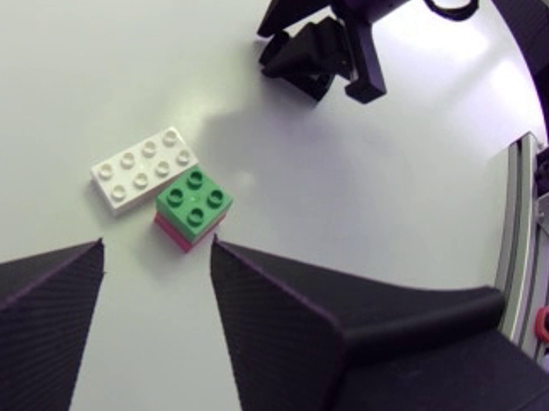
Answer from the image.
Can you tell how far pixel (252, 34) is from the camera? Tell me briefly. Roughly 32.3 centimetres.
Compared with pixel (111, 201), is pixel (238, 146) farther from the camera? Yes.
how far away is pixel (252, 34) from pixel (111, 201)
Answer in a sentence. I get 19.8 centimetres.
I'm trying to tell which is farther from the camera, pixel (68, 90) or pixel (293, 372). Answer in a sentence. It's pixel (68, 90).
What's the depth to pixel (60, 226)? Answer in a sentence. I'd say 21.6 centimetres.
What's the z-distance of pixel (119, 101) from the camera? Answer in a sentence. I'd estimate 25.7 centimetres.
